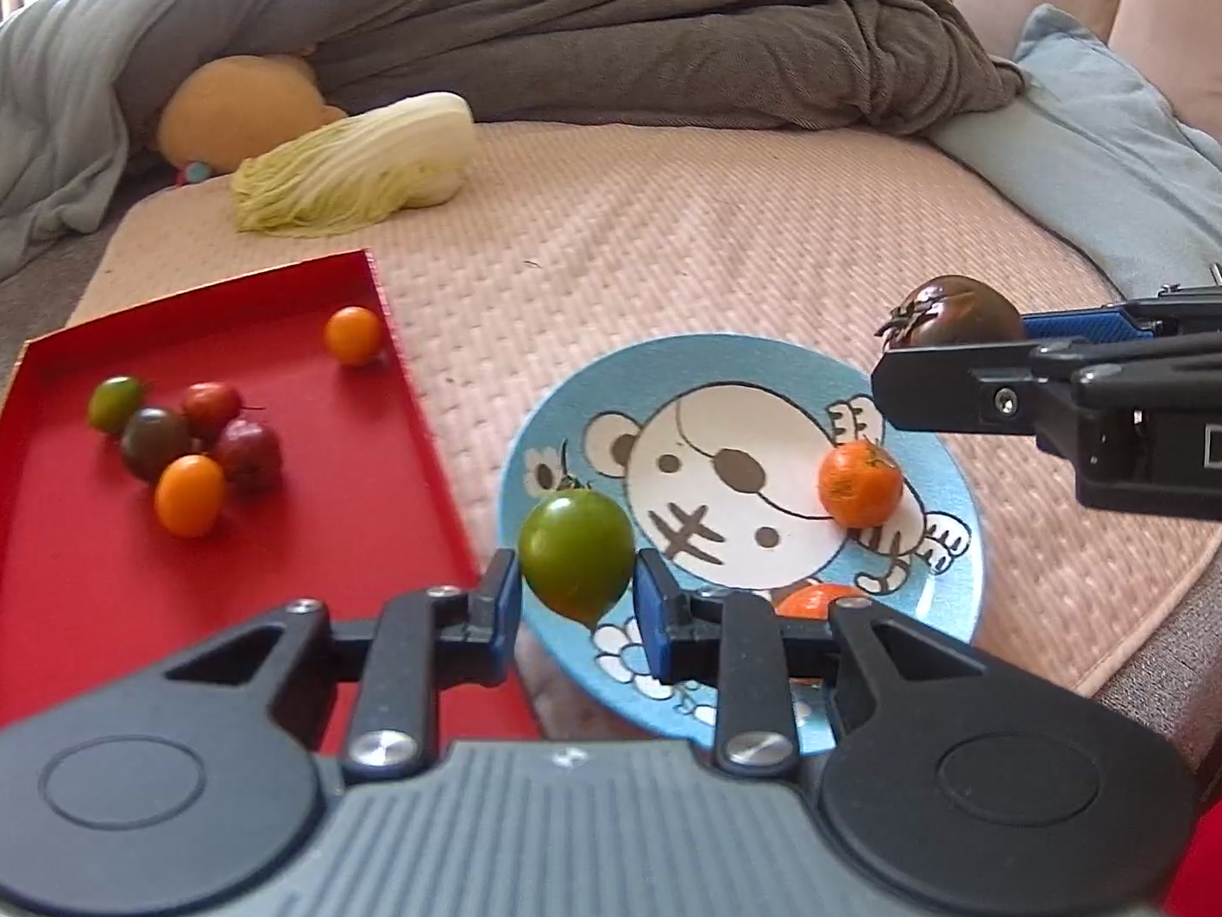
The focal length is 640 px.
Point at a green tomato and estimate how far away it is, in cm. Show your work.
Pixel: (576, 559)
Endpoints: (541, 602), (614, 501)
Size in the image = √((614 - 541)² + (602 - 501)²) = 125 px
Real size ≈ 2.9 cm
Distance = focal length × real size / size in the image = 640 × 2.9 / 125 = 14.8 cm
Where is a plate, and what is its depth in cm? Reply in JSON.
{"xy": [952, 482], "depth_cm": 24.9}
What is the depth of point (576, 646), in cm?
21.0
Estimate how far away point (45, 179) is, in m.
0.45
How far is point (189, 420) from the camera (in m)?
0.27
